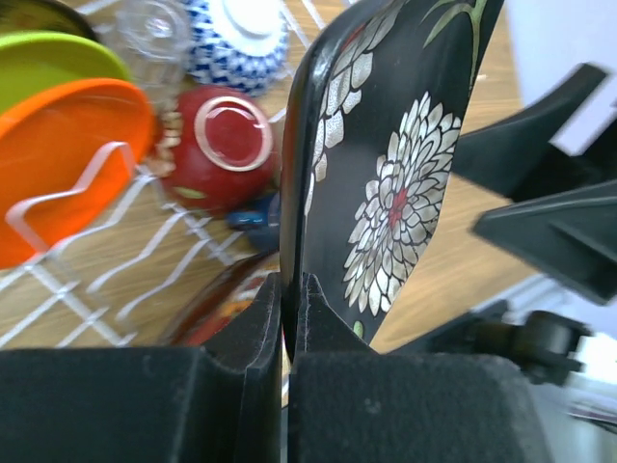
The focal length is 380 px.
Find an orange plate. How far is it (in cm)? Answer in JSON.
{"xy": [52, 134], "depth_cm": 21.3}
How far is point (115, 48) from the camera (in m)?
0.268
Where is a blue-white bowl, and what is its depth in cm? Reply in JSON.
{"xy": [238, 50], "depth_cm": 32.3}
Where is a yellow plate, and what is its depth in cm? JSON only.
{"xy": [40, 62], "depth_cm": 20.8}
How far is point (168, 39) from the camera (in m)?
0.267
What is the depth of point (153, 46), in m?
0.261
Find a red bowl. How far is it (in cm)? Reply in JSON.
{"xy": [224, 154], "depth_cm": 28.7}
